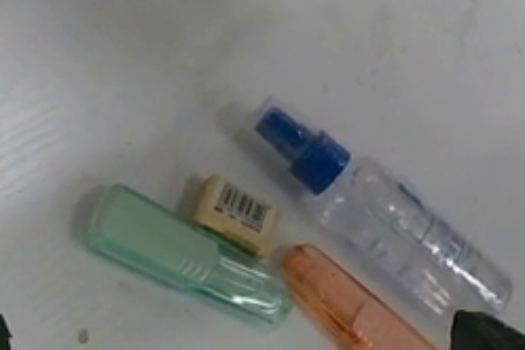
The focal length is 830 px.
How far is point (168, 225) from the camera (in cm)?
31.0
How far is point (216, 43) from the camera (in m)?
0.361
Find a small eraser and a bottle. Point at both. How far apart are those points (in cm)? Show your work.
Small eraser: at (229, 211), depth ≈ 32.4 cm
Bottle: at (365, 204), depth ≈ 34.8 cm
Gap in the image plane ≈ 5.6 cm
Depth gap = 34.8 − 32.4 = 2.4 cm
Straight-line distance = √(gap in the image plane² + depth gap²) = √(5.6² + 2.4²) = 6.1 cm
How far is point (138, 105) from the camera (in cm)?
33.5
